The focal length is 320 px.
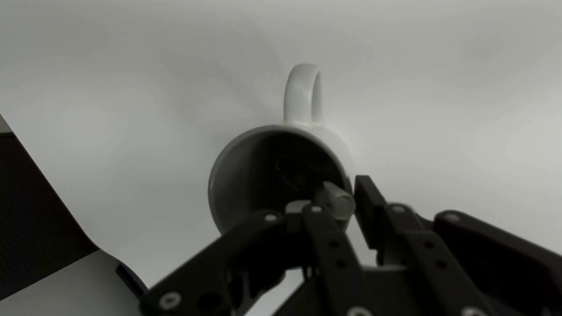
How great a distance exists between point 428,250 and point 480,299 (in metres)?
0.02

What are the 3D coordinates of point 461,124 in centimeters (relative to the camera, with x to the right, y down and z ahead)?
(14.7, -2.9, 26.5)

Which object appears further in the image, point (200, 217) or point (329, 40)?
point (200, 217)

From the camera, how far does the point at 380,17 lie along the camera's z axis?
0.27 meters

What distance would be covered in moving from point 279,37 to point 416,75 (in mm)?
124

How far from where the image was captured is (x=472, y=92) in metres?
0.26

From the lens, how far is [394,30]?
26.7cm

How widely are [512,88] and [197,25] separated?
27.9 centimetres

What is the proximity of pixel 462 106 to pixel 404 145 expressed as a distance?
5.4 cm

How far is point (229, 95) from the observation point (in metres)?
0.32

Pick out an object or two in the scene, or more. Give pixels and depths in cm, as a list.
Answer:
- marker [342, 207]: 15.8 cm

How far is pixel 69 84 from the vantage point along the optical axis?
0.37m

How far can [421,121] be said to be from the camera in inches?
10.75

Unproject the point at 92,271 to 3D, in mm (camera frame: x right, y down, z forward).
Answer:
(-407, 241, 690)

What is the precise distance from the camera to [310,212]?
0.412 feet

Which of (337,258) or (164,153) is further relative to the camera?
(164,153)

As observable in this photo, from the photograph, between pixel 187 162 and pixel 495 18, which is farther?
pixel 187 162

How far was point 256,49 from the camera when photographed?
30.1 cm
